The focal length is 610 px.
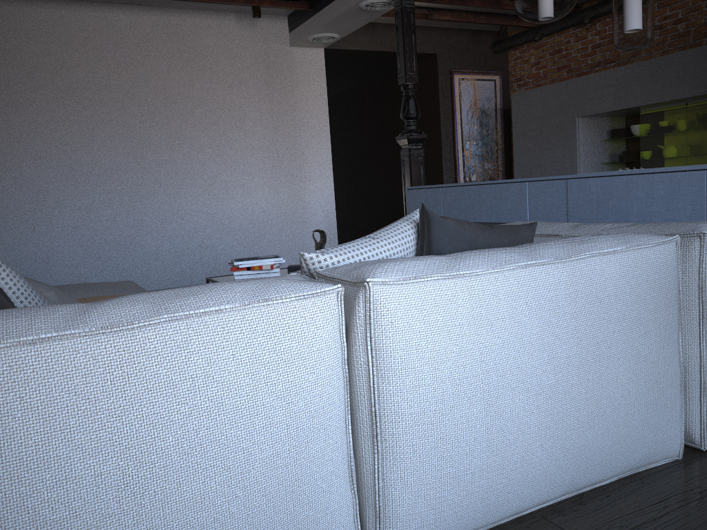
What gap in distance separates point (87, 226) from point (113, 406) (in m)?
5.23

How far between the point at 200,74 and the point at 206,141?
660 mm

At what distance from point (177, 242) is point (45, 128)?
1.57m

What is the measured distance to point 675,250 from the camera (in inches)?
67.2

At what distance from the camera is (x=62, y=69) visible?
5574mm

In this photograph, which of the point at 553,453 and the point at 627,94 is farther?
the point at 627,94

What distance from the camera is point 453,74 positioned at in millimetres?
7462

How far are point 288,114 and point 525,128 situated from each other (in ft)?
8.59

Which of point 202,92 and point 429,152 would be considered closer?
point 202,92

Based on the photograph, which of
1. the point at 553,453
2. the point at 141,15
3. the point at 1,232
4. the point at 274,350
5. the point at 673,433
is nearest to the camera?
the point at 274,350

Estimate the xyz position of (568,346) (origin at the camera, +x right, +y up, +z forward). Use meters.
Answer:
(0.52, -0.19, 1.48)

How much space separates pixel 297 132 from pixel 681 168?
14.9ft

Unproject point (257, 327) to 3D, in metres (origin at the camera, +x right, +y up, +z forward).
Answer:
(-0.18, -0.11, 1.16)

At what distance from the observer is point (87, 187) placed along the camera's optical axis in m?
5.75

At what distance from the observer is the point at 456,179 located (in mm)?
7638

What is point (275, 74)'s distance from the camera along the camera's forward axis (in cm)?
649

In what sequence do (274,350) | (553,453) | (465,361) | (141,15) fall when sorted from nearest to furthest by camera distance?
(274,350) < (465,361) < (553,453) < (141,15)

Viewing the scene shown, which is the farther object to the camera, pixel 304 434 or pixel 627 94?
pixel 627 94

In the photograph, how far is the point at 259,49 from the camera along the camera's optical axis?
6.39 meters

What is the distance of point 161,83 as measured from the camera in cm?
598

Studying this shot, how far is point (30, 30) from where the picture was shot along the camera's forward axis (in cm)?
543

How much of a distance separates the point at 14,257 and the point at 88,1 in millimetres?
2433

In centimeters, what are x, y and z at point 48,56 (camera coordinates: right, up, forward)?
(-274, 192, 551)
